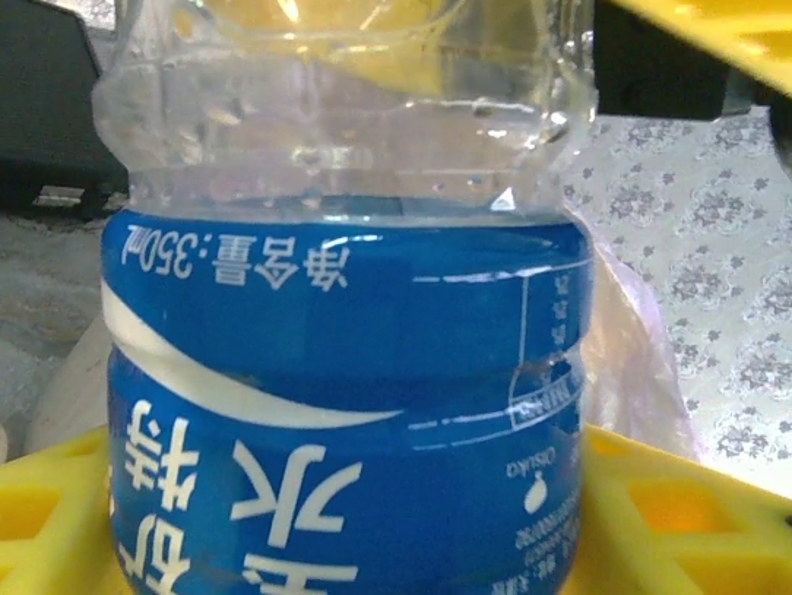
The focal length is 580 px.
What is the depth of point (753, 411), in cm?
61.8
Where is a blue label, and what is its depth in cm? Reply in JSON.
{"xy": [345, 415], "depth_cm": 5.8}
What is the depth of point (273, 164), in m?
0.069
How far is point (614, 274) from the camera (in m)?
0.336
